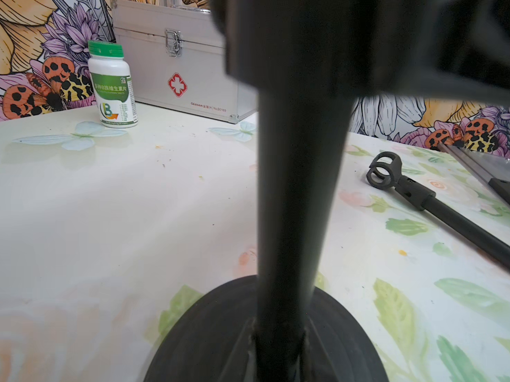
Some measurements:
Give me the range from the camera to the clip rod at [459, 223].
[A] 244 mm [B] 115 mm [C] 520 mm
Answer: [A]
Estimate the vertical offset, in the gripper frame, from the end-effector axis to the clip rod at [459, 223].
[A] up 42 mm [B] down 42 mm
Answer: [B]
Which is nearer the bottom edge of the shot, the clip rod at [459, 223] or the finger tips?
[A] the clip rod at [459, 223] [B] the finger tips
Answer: [B]
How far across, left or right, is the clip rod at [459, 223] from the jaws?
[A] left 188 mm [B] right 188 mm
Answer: [B]
